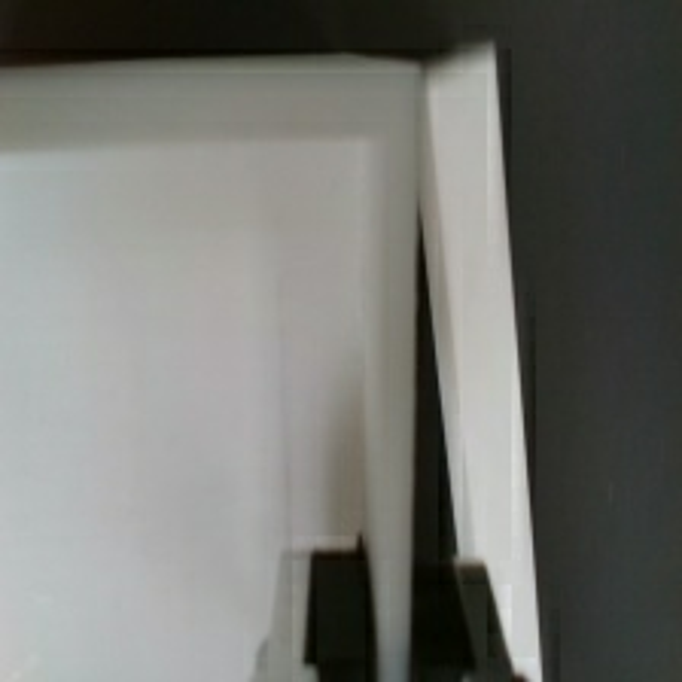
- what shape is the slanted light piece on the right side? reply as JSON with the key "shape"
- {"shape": "long narrow strip"}
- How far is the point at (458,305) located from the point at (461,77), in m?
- 0.040 m
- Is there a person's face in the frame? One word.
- No
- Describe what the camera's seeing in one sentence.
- A blurry close view of a pale panel with a raised border and a slanted light strip beside it, against a dark background, with dark gripper fingers at the bottom.
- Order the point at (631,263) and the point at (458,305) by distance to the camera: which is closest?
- the point at (458,305)
